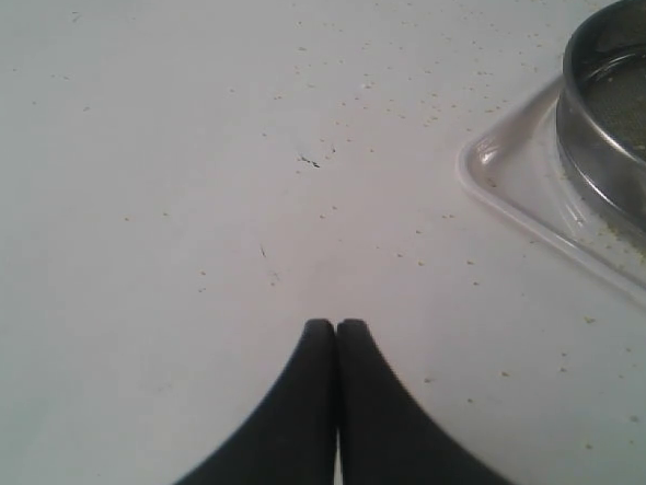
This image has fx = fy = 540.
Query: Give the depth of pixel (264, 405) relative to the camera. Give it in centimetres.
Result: 8.4
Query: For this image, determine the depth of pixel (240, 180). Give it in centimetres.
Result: 30.7
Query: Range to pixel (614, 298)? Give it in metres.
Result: 0.252
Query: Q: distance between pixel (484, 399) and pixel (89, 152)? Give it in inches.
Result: 10.2
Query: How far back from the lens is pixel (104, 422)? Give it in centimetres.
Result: 22.2
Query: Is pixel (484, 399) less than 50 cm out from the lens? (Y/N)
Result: Y
